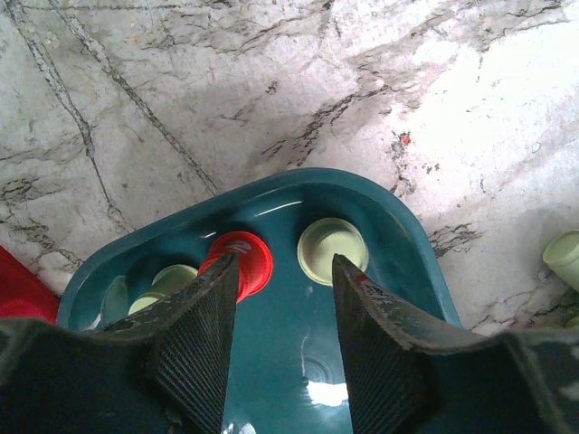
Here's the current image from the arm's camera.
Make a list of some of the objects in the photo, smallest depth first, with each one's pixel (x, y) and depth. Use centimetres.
- light green cup: [317, 245]; 17.5 cm
- clear plastic cup: [115, 306]; 18.2 cm
- light green cup: [562, 254]; 18.3 cm
- red cup: [255, 259]; 18.3 cm
- red container: [22, 295]; 18.8 cm
- teal plastic bin: [287, 375]; 21.4 cm

